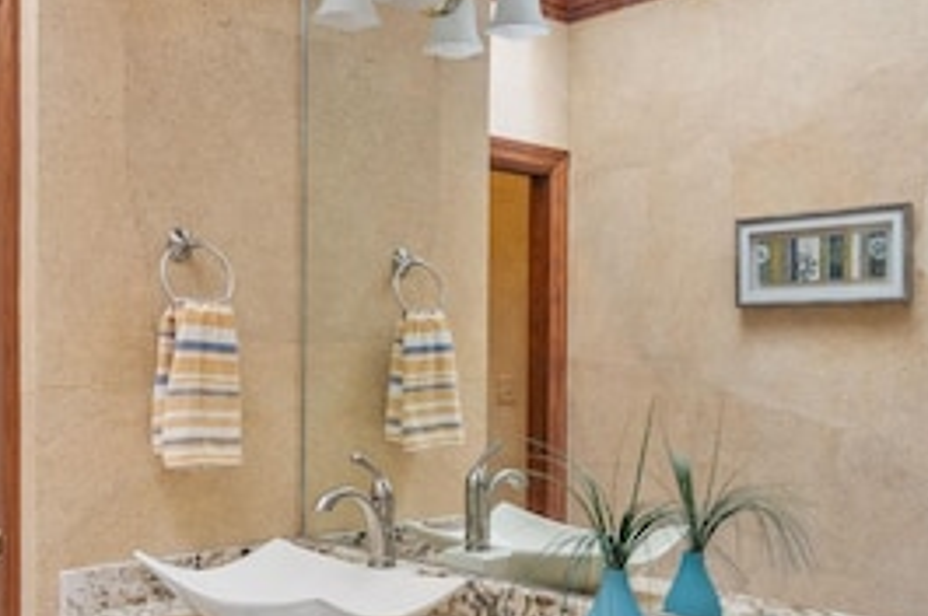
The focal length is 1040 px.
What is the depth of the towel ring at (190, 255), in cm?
219.9
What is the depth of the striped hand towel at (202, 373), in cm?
211.7
